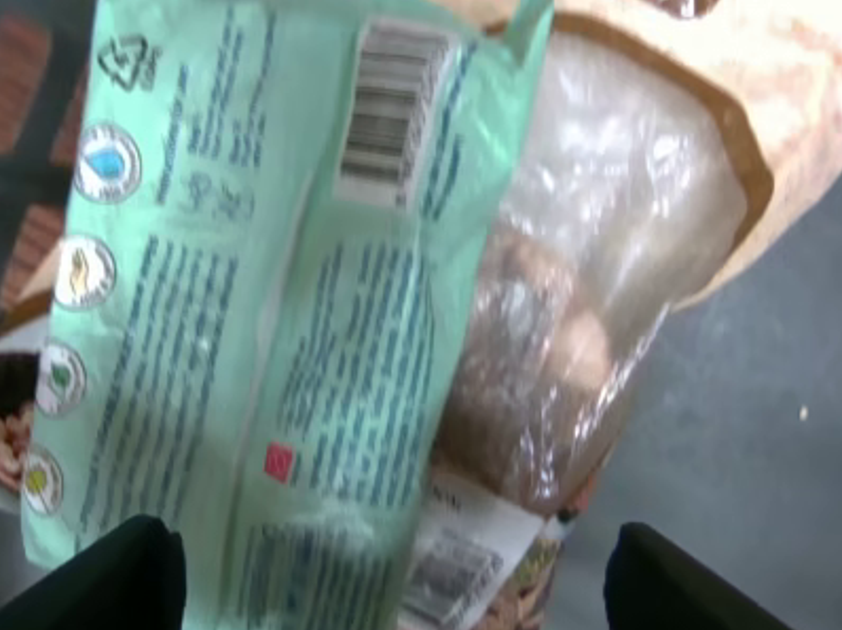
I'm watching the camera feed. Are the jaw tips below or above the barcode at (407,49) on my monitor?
The jaw tips appear below the barcode at (407,49) in the picture.

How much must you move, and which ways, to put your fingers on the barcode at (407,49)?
The displacement from the fingertips to the barcode at (407,49) in the end-effector frame is 0.4cm right, 6.2cm up and 3.7cm forward.

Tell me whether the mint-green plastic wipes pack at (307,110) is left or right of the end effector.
From the hand's current position, the mint-green plastic wipes pack at (307,110) is to the left.

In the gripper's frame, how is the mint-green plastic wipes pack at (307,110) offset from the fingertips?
The hand-frame displacement from the fingertips to the mint-green plastic wipes pack at (307,110) is 1.1cm left, 5.4cm up and 3.7cm forward.

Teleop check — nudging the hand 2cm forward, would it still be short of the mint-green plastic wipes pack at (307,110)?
yep

